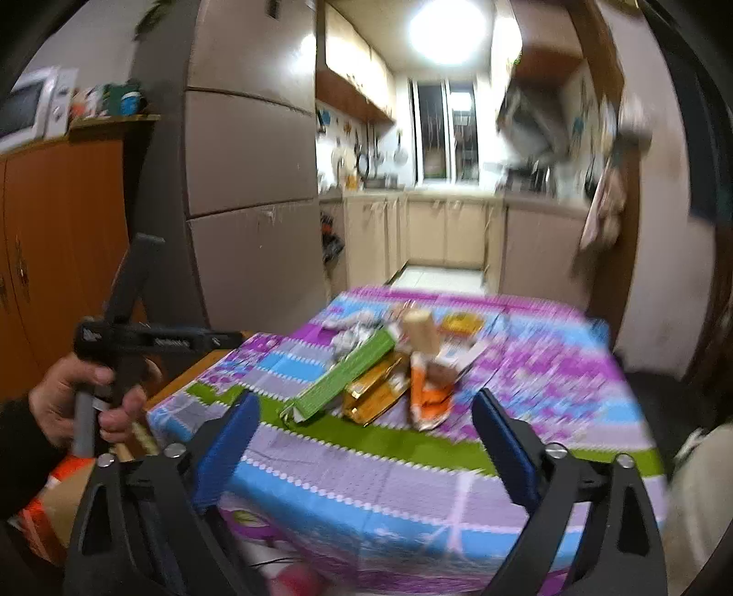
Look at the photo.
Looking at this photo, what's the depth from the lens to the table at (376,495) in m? 0.21
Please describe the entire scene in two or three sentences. A table covered with a patterned cloth in purple, blue and green holds a cluster of boxes and packets, and gripper jaws are visible at the bottom of the view. Behind the table is a kitchen with pale cabinets, hanging utensils, a window and a bright ceiling light. On the left, a hand holds a black device in front of a large grey refrigerator-like unit and a wooden cabinet.
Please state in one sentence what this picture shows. The picture shows assorted packages on a table with a colourful striped cloth, with a kitchen in the background and a hand holding a black device on the left.
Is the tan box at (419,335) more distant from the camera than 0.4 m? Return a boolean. false
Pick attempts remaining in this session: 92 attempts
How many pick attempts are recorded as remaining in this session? There are 92 attempts remaining in this session.
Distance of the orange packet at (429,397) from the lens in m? 0.30
